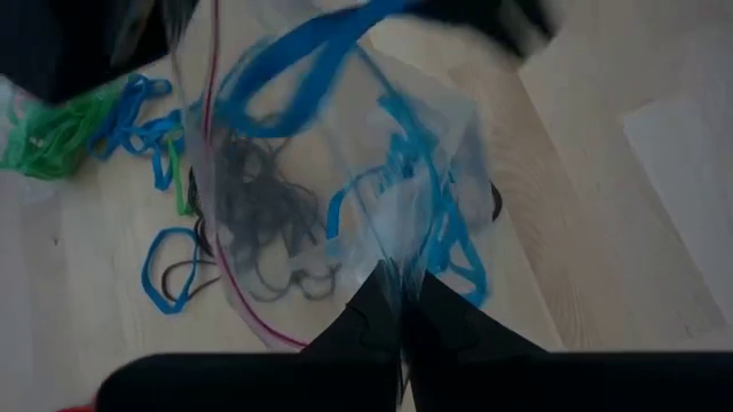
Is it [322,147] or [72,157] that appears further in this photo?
[72,157]

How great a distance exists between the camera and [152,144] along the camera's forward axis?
30.7 cm

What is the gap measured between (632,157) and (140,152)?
368mm

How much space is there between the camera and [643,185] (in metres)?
0.23

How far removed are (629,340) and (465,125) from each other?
0.17 meters

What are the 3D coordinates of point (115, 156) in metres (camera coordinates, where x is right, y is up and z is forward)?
(-0.218, 0.046, 0.316)

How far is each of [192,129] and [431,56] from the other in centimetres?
19.7

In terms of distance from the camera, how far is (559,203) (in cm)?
23.5

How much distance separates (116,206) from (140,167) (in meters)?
0.04

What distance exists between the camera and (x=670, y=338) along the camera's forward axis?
0.690 feet

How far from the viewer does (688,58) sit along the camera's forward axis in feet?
0.77

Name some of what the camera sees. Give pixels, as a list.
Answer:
- clear bag (395, 269)

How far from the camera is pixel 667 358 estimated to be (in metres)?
0.04

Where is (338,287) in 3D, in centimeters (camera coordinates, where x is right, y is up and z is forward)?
(-2.1, -5.4, 25.5)

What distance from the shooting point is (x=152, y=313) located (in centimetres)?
28.3

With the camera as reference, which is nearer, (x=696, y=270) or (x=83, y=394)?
(x=696, y=270)

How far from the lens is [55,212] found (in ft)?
1.05
